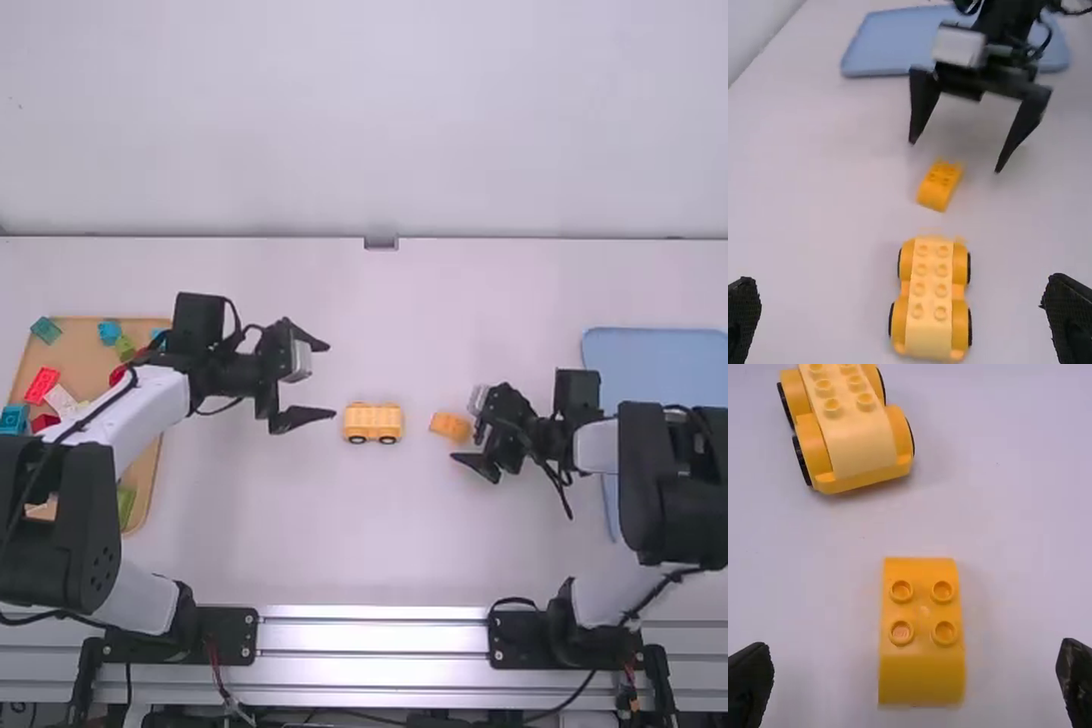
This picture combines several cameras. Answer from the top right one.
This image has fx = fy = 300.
**Question:** Give the two-axis move, ignoring depth, that centers the gripper on the wheeled car at pixel <929, 299>. I need it in millimetres. No need to be exact. Tell me briefly.
**Answer:** Just 21 millimetres to the right and 94 millimetres down.

**Question:** Estimate the distance from the fingertips to the block at pixel <940, 184>. I need it in millimetres. No need to be exact. Tell me briefly.
**Answer:** Estimated at 217 millimetres.

**Question:** The wheeled car at pixel <929, 299>: still ahead of the fingertips after they advance 100 millimetres in the direction they face? Reply YES or NO.
**Answer:** NO

